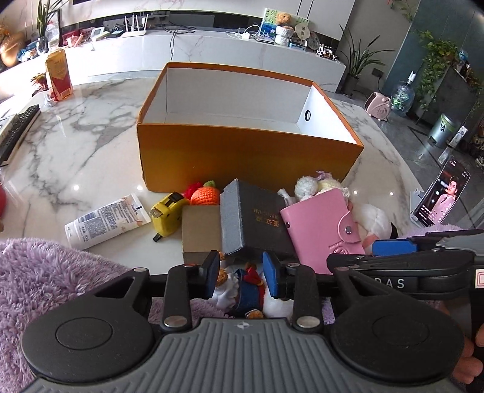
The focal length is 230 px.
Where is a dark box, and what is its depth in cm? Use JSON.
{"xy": [253, 224], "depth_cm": 21.2}
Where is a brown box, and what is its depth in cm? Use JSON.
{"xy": [200, 221], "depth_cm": 24.2}
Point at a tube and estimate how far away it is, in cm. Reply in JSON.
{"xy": [118, 217], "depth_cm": 25.3}
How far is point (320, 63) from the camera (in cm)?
157.6
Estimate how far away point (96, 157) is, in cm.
32.4
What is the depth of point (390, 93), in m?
2.03
